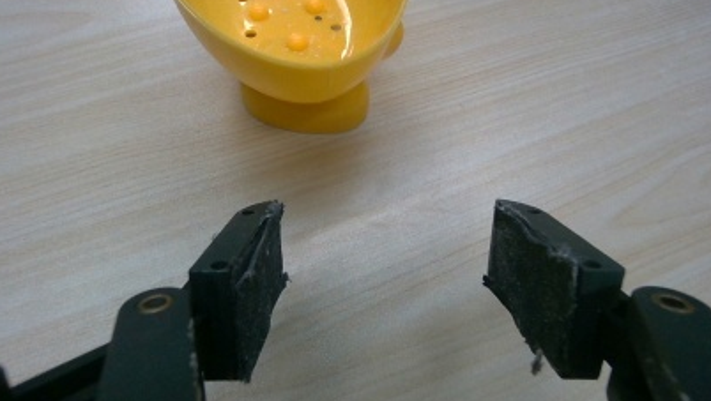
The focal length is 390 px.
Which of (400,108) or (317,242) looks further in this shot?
(400,108)

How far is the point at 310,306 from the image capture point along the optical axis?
0.477 ft

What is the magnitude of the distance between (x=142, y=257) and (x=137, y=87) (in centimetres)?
8.6

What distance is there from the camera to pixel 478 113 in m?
0.19

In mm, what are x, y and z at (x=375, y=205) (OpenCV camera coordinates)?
(9, 2, 165)

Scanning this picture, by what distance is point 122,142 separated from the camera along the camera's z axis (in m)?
0.17

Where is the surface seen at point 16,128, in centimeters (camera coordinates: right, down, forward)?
(-15.0, -3.2, 16.9)

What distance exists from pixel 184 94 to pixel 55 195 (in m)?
0.07

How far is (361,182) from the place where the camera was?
0.553ft

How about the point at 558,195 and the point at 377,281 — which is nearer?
the point at 377,281

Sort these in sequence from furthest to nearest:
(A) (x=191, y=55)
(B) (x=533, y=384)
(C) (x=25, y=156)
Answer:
(A) (x=191, y=55) > (C) (x=25, y=156) > (B) (x=533, y=384)

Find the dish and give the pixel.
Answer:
(299, 48)

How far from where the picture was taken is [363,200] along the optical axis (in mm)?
165

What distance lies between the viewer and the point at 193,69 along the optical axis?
7.42 inches

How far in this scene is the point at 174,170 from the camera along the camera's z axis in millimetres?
165

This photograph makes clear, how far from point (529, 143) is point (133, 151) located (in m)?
0.18

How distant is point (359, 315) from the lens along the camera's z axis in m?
0.14

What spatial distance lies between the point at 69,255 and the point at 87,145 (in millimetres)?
50
